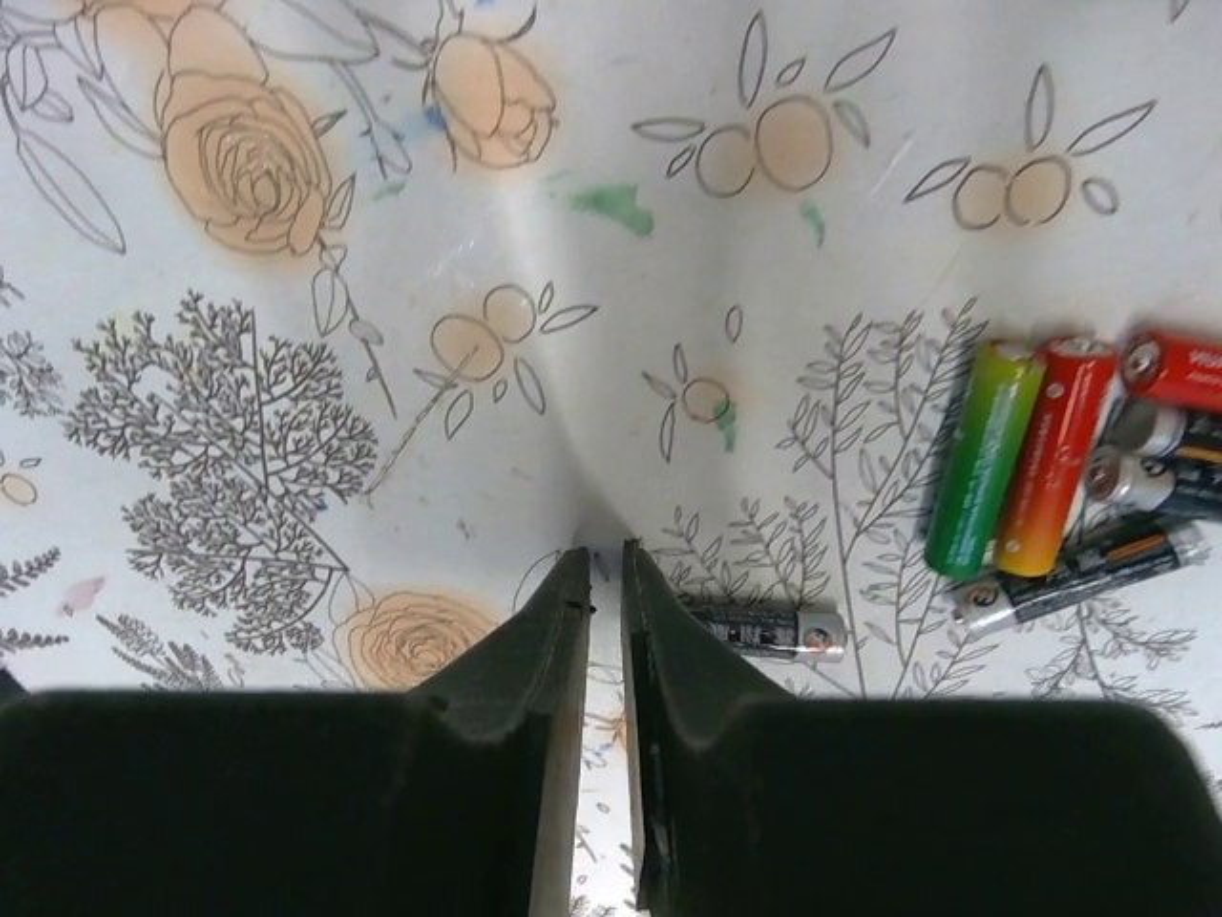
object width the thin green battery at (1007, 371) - 1.0 centimeters
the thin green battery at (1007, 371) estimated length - 4.2 centimeters
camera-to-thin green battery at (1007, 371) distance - 11.5 centimeters
